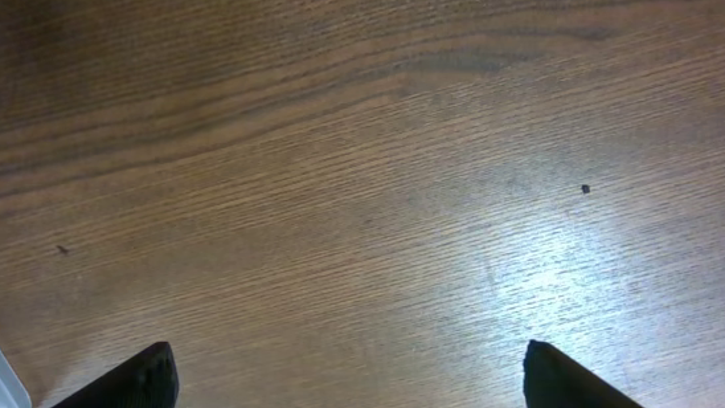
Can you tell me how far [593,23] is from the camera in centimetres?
19.9

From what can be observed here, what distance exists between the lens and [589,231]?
226 millimetres

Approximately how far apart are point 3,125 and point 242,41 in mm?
113

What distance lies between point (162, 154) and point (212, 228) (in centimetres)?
4.1

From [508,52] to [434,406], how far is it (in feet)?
0.626

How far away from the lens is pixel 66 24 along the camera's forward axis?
0.573 ft

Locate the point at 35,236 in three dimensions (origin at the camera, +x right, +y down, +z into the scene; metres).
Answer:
(-0.156, 0.015, 0.195)

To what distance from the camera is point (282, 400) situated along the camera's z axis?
0.232m

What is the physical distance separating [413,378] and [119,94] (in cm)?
20.5

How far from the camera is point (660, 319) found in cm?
24.6

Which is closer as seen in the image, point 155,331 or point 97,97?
point 97,97

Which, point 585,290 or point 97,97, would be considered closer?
point 97,97

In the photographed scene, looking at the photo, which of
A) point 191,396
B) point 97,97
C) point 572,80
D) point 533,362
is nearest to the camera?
point 533,362

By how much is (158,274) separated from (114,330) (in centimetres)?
4.0

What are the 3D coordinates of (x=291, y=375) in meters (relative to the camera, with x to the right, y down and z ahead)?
(-0.038, 0.093, 0.229)

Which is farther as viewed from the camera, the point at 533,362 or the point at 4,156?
the point at 4,156

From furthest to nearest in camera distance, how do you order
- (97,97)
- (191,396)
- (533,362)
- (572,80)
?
(191,396) → (572,80) → (97,97) → (533,362)

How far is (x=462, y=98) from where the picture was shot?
0.660 ft

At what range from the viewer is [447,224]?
216 mm

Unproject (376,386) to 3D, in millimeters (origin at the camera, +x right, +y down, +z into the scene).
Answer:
(8, 101, 236)

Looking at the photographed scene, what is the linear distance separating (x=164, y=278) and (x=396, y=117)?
0.137 meters

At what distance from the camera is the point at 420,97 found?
0.199 metres

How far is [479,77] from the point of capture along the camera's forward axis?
200 mm
